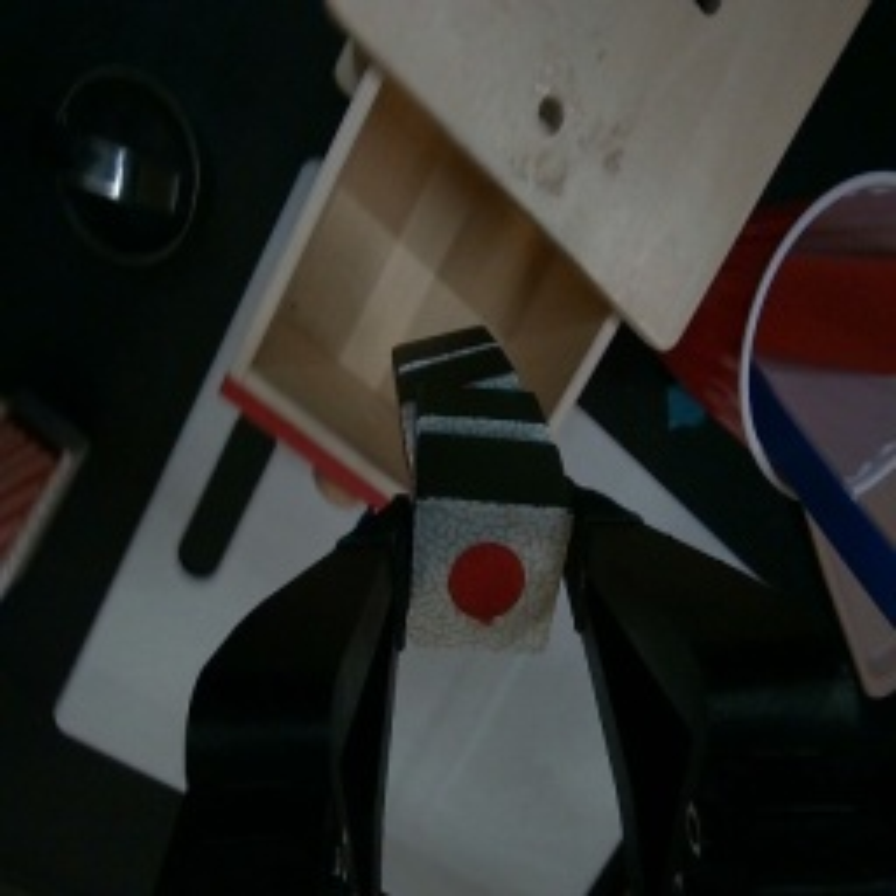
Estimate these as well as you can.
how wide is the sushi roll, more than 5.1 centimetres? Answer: no
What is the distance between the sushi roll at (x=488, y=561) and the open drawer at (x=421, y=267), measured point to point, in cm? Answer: 19.9 centimetres
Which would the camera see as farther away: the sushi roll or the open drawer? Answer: the open drawer
